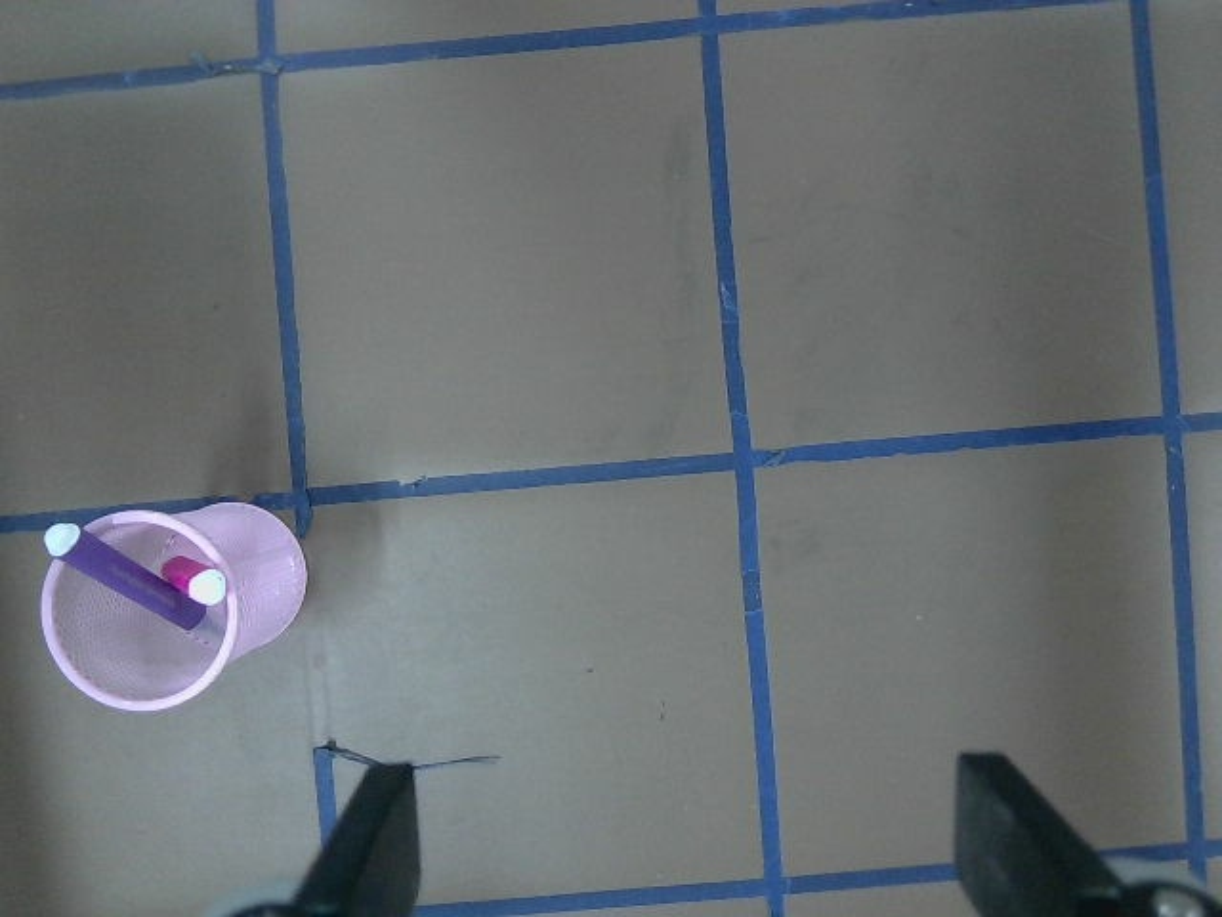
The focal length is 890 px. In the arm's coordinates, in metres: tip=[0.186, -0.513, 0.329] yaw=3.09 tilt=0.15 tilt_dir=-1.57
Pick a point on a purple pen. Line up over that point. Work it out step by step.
Purple pen: pixel (69, 543)
Spot straight below the gripper: (644, 587)
Gap right in the picture ~ -0.247 m
Gap up in the picture ~ 0.037 m
Picture right, in the arm's axes = (cos(yaw), sin(yaw)) = (cos(3.09), sin(3.09)) = (-0.999, 0.052)
Picture up, in the arm's axes = (-sin(yaw), cos(yaw)) = (-0.052, -0.999)
Move = gap right * picture right + gap up * picture up = -0.247 * (-0.999, 0.052) + 0.037 * (-0.052, -0.999) = (0.245, -0.050) m
Goal = tip + move = (0.186, -0.513) + (0.245, -0.050) = (0.431, -0.563) m
Distance to move = sqrt(0.245**2 + (-0.050)**2) = 0.250 m
Already lined up (within 0.02 m)? 0.250 >= 0.02, so no
